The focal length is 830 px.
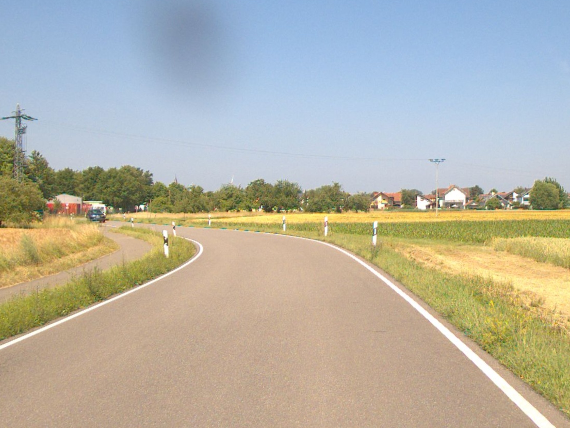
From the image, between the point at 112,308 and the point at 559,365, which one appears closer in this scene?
the point at 559,365

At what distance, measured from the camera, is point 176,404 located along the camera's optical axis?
676cm

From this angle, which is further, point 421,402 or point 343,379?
point 343,379

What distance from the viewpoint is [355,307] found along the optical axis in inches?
503

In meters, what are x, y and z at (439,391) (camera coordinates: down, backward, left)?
(1.40, -6.85, -1.28)

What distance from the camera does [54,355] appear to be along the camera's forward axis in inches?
379

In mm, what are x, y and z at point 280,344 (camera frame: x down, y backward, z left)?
(1406, -9482, 51)

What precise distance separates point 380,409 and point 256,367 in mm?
2077

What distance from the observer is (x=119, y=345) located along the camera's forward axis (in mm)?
10075

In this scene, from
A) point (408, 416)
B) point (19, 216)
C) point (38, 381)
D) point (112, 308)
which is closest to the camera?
point (408, 416)

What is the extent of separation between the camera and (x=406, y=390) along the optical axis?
6966mm

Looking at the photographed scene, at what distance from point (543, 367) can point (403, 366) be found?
4.37ft

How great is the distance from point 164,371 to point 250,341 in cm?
184

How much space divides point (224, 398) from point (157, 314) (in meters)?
6.63

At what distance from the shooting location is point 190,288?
17.6 m

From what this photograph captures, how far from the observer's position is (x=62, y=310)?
1387 centimetres

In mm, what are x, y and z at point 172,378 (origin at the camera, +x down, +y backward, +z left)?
(1445, -7776, 1036)

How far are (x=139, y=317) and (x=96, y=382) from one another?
195 inches

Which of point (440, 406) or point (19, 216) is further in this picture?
point (19, 216)

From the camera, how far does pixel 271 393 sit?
7.08 meters

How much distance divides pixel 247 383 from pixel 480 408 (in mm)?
2168

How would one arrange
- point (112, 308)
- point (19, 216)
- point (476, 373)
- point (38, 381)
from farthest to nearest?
1. point (19, 216)
2. point (112, 308)
3. point (38, 381)
4. point (476, 373)

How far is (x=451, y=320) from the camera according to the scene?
10948 millimetres
